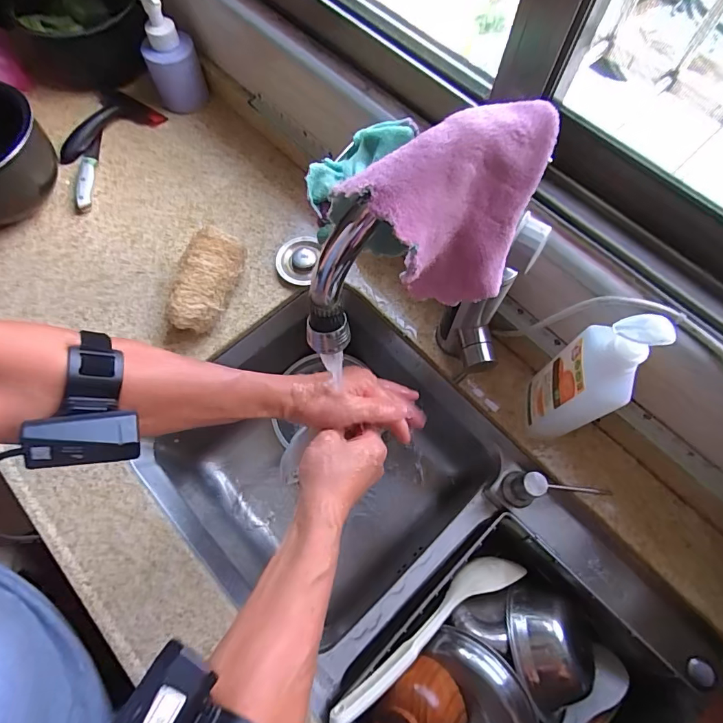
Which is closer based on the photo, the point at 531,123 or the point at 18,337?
the point at 531,123

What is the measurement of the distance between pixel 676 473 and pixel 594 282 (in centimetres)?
26.5

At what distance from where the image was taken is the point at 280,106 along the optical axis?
2.240ft

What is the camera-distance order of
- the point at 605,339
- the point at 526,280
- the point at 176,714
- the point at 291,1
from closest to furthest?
the point at 176,714
the point at 605,339
the point at 526,280
the point at 291,1

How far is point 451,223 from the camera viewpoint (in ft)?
0.91

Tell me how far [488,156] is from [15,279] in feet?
2.29

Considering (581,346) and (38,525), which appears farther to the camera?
(38,525)

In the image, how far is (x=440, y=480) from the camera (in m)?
0.72

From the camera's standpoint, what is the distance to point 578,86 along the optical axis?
643 millimetres

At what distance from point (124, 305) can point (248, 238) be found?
20.5 centimetres

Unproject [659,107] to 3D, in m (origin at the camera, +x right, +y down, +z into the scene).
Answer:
(0.430, -0.367, 0.632)

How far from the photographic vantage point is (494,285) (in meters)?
0.33

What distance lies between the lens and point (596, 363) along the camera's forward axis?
416 millimetres

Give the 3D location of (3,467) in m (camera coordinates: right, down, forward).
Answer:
(-0.429, 0.127, 0.526)

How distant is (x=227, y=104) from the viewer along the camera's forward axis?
2.491ft

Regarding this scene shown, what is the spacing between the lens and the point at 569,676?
0.49 m

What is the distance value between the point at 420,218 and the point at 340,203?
6.5 cm

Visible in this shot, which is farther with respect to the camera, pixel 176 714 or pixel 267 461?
pixel 267 461

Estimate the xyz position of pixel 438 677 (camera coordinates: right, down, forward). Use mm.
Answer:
(86, 354, 491)

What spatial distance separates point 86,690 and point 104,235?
0.59 m

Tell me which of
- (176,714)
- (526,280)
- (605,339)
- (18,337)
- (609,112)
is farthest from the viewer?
(609,112)

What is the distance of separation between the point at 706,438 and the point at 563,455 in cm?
14.8

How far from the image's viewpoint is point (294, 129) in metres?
0.69
